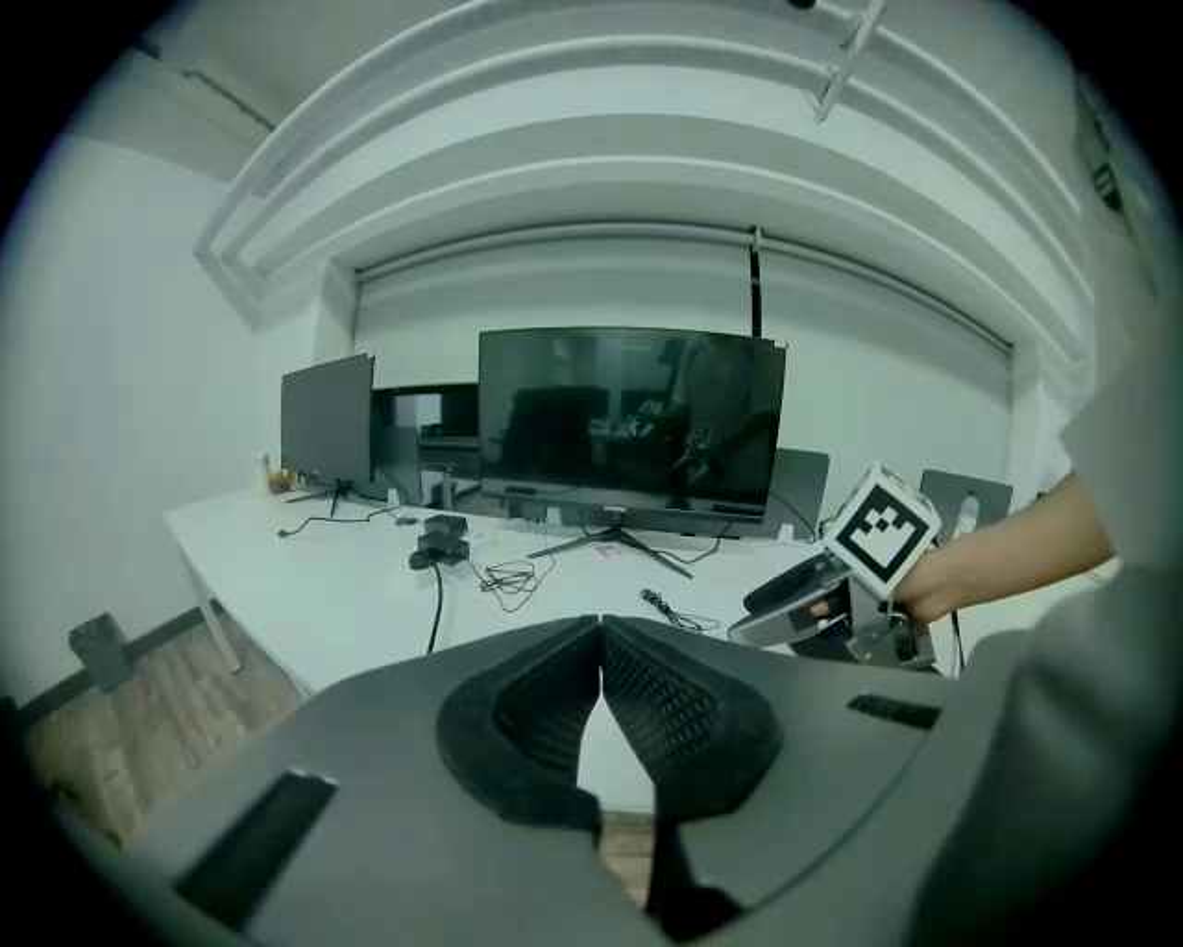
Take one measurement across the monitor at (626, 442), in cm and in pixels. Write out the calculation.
Physical size ≈ 36.2 cm
Opposite edges: (622, 513), (633, 331)
Size in the image = √((633 - 622)² + (513 - 331)²) = 182 px
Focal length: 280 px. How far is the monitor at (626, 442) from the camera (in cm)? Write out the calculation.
Distance from the camera = focal length × physical size / size in the image = 280 × 36.2 / 182 = 55.7 cm
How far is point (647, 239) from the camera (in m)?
0.823
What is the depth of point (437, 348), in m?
1.009
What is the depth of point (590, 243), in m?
0.855
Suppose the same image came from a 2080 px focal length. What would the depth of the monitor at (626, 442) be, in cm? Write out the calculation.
Distance from the camera = focal length × physical size / size in the image = 2080 × 36.2 / 182 = 413.7 cm
